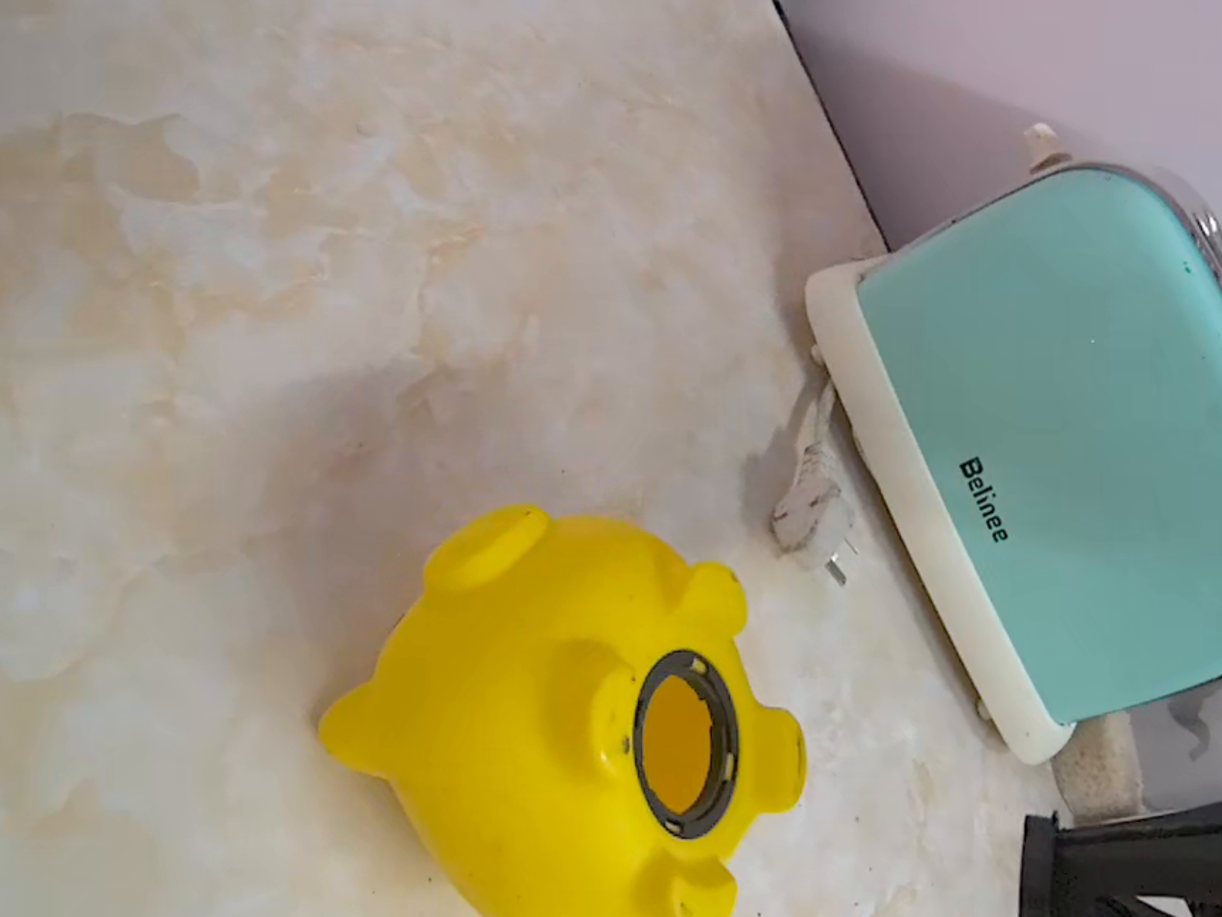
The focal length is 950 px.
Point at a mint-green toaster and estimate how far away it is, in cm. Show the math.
Pixel: (1079, 437)
Endpoints: (979, 206), (1198, 686)
Apparent size = √((1198 − 979)² + (686 − 206)²) = 528 px
Real size ≈ 25.2 cm
Distance = focal length × real size / apparent size = 950 × 25.2 / 528 = 45.3 cm
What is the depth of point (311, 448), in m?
0.305
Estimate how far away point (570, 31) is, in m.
0.461
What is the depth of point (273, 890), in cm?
25.9
